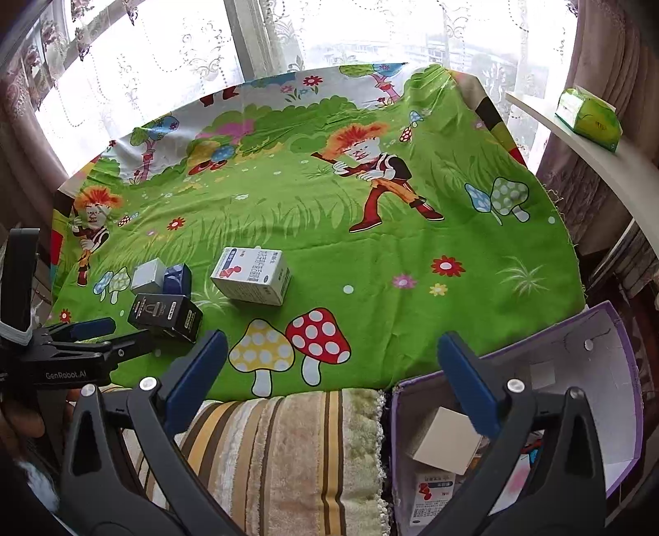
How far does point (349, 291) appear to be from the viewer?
0.246 m

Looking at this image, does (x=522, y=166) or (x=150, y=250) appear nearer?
(x=522, y=166)

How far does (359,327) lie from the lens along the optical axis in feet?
0.724

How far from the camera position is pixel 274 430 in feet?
0.434

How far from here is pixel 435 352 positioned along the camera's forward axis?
7.48 inches

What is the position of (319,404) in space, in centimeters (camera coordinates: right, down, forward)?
(-1.0, 10.6, 15.9)

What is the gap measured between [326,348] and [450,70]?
466 mm

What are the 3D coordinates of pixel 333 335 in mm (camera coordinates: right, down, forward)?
(0, 70, 220)

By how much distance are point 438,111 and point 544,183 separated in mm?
662

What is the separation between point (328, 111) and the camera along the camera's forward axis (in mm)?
463

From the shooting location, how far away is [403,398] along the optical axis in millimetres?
173

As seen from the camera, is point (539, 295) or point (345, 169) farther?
point (345, 169)

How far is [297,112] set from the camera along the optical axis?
1.564 ft

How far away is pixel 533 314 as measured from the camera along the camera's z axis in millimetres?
192

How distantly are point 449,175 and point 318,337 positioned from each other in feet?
0.814

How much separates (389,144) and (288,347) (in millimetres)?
351

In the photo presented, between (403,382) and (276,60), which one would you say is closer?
(403,382)

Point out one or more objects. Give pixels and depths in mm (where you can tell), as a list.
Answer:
- black box marked DORMI (164, 315): 206 mm
- silver-grey cube box (147, 276): 252 mm
- green tissue pack (587, 118)
- white medicine box (251, 276): 222 mm
- dark blue box (177, 278): 256 mm
- curved white shelf (596, 161)
